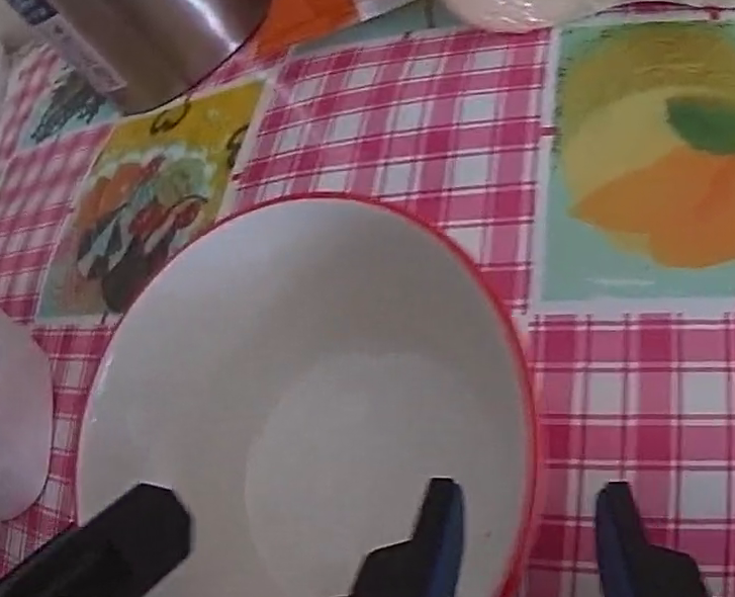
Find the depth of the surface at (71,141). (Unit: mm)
About 347 millimetres.
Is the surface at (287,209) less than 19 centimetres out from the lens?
Yep
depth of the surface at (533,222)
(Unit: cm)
It's about 18.0 centimetres away.
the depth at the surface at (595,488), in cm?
14.2 centimetres or so.
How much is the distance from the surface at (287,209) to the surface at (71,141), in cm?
Roughly 27.8 centimetres.
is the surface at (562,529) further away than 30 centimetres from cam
Nope
